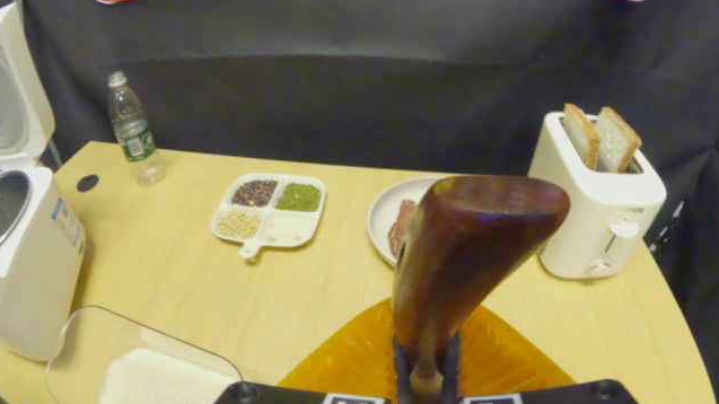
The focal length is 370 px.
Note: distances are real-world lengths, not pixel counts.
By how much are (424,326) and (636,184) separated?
367 millimetres

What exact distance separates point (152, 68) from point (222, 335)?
0.615 m

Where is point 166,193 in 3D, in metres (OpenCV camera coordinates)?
(-0.344, -0.005, 0.579)

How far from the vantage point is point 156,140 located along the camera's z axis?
2.461 feet

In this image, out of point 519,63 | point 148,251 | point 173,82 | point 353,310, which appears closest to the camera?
point 353,310

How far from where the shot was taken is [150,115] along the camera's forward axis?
2.326ft

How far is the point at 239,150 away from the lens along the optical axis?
0.749 meters

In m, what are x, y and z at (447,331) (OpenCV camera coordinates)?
(0.024, 0.044, 0.098)

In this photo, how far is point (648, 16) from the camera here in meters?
0.446

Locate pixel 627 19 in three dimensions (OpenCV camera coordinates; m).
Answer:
(0.501, -0.384, 0.466)

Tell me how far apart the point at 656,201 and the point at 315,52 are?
1.967 feet

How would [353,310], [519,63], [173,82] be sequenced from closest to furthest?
[353,310], [519,63], [173,82]

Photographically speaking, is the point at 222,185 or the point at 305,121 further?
the point at 305,121

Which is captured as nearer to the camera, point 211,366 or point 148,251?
point 211,366

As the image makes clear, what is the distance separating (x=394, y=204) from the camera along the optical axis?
539mm

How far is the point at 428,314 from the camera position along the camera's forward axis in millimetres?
93

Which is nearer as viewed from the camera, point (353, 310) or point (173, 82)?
point (353, 310)

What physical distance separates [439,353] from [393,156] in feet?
2.120

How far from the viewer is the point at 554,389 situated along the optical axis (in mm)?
68

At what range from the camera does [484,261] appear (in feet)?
0.246

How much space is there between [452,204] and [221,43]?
0.691 m

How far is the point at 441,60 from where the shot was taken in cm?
58.9

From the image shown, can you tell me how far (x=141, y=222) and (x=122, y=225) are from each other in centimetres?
4.0
